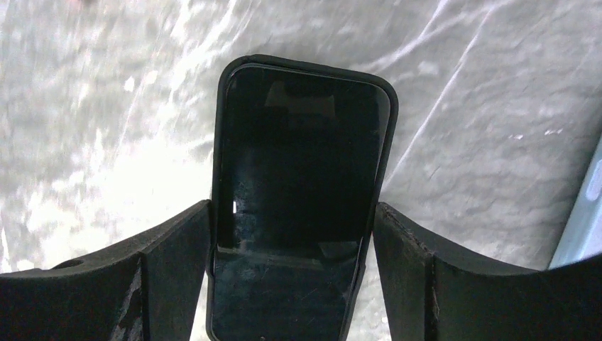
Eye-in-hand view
| distance from camera to the black case at pixel column 302, row 177 | 13.9 cm |
| distance from camera to the spot at pixel column 253, row 27 | 12.9 cm |
| distance from camera to the spot at pixel column 375, row 229 | 13.6 cm |
| distance from camera to the spot at pixel column 456, row 200 | 15.2 cm |
| distance from camera to the spot at pixel column 382, row 314 | 17.4 cm |
| distance from camera to the spot at pixel column 299, row 82 | 12.7 cm |
| point-to-point distance the black case at pixel column 302, row 177–the spot at pixel column 375, row 229 | 4.0 cm |
| the spot at pixel column 395, row 143 camera depth | 14.3 cm |
